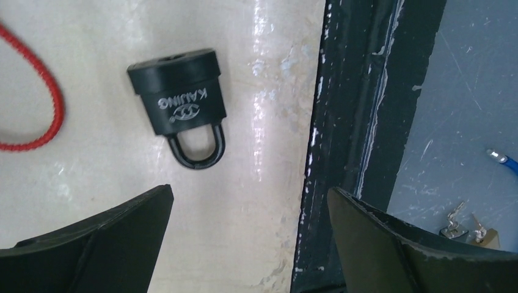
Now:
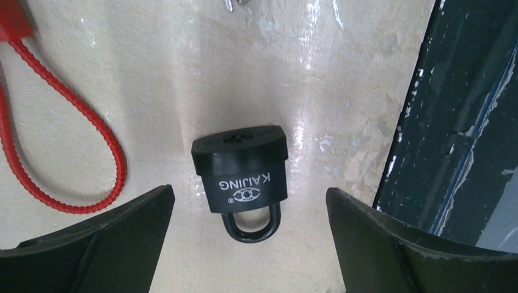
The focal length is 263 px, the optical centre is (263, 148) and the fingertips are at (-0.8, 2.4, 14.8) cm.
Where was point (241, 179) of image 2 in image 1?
[179, 95]
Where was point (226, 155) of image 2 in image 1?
[161, 68]
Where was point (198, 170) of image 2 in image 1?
[136, 89]
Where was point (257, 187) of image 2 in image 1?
[195, 103]
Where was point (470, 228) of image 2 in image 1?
[395, 143]
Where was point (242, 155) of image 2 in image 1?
[176, 68]
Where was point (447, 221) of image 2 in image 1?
[375, 138]
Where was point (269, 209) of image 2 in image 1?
[213, 133]
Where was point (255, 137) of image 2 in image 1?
[188, 55]
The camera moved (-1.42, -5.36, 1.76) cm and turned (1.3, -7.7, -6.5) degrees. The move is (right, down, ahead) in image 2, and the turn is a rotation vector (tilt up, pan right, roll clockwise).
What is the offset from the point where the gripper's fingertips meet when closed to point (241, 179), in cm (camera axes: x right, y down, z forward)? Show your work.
In image 1: (179, 95)
Lens distortion: small
Without the rotation = (179, 95) rotated by (-1.3, 7.7, 6.5) degrees = (223, 96)
Shift in y = 96 - 179 = -83 px
Pixels from centre = 96 - 148 = -52 px
Depth = (focal length * move down - pixels from centre * move ahead) / shift = (263 * (-5.36) - (-52) * 1.76) / (-83) = (-1409.68 - (-91.52)) / (-83) = -1318.16 / (-83) = 15.9 cm
Right of the camera = (x - centre x) * depth / focal length = (241 - 263) * 15.9 / 263 = -1.3 cm
Down from the camera = (y - centre y) * depth / focal length = (179 - 148) * 15.9 / 263 = 1.9 cm
From the fingertips = (right, down, depth) - fingertips = (-1.3, 1.9, 15.9) - (-0.8, 2.4, 14.8) = (-0.5, -0.5, 1.1) cm
Between the fingers? maybe
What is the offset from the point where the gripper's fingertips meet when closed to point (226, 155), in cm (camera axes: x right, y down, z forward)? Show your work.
In image 1: (161, 68)
Lens distortion: small
Without the rotation = (161, 68) rotated by (-1.3, 7.7, 6.5) degrees = (209, 69)
Shift in y = 69 - 155 = -86 px
Pixels from centre = 69 - 148 = -79 px
Depth = (focal length * move down - pixels from centre * move ahead) / shift = (263 * (-5.36) - (-79) * 1.76) / (-86) = (-1409.68 - (-139.04)) / (-86) = -1270.64 / (-86) = 14.8 cm
Right of the camera = (x - centre x) * depth / focal length = (226 - 263) * 14.8 / 263 = -2.1 cm
Down from the camera = (y - centre y) * depth / focal length = (155 - 148) * 14.8 / 263 = 0.4 cm
From the fingertips = (right, down, depth) - fingertips = (-2.1, 0.4, 14.8) - (-0.8, 2.4, 14.8) = (-1.3, -2.0, 0.0) cm
Between the fingers? no
